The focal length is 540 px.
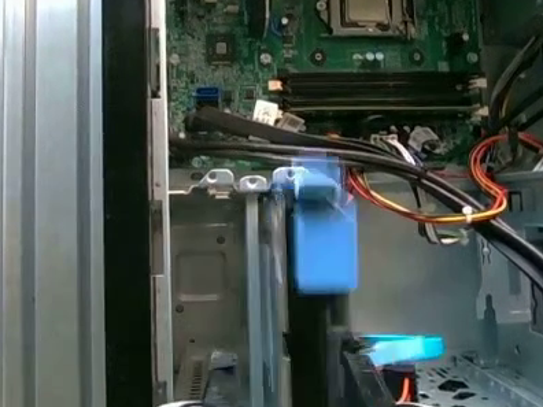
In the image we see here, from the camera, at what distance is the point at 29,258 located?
0.390m

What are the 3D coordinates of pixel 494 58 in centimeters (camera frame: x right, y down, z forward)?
(17.4, -11.4, 41.8)

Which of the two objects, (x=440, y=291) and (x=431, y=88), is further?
(x=440, y=291)

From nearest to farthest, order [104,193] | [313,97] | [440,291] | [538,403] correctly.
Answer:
1. [104,193]
2. [538,403]
3. [313,97]
4. [440,291]

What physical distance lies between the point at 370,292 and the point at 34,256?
0.813 ft

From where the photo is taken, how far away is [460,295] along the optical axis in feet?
1.378

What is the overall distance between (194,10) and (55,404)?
30.0 centimetres

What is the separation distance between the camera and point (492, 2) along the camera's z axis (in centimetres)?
39.8

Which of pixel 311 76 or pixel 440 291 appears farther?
pixel 440 291

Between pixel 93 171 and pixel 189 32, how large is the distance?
12.4 cm

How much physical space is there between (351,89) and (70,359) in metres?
0.279

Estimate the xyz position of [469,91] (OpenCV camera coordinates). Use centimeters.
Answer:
(14.4, -8.2, 39.2)

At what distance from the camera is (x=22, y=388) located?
390 mm

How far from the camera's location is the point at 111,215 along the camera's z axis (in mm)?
224

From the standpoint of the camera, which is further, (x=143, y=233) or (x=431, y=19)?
(x=431, y=19)

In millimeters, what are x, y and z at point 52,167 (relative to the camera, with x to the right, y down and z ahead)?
(-160, -26, 392)

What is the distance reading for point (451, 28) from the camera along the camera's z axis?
40.4 cm

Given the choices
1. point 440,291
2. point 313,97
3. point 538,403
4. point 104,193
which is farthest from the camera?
point 440,291

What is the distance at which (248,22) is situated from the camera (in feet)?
1.143

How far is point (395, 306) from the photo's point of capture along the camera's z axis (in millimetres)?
415

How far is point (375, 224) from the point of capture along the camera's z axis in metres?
0.415

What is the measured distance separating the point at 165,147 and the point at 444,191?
7.15 inches

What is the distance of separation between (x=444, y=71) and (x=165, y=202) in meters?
0.257
